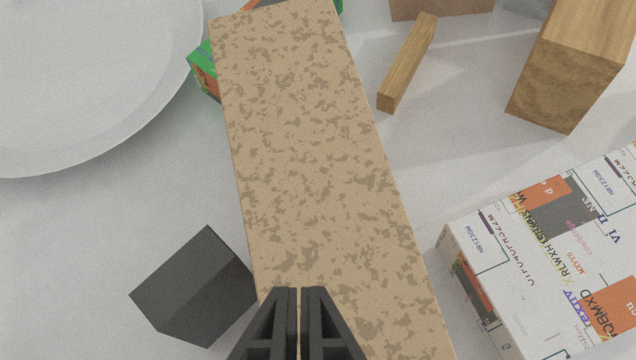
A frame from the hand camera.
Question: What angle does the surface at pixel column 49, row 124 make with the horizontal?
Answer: 0 deg

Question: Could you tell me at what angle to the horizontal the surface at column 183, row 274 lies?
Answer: 0 deg

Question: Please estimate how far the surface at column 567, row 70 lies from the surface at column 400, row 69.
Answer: 103 millimeters

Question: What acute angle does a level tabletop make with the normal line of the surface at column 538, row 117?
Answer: 0 deg

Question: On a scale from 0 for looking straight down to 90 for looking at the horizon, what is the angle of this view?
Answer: 25 deg

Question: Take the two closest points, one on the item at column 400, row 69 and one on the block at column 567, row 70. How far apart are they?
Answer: 68 millimeters

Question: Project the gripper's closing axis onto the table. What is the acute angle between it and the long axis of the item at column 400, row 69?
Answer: 62 deg

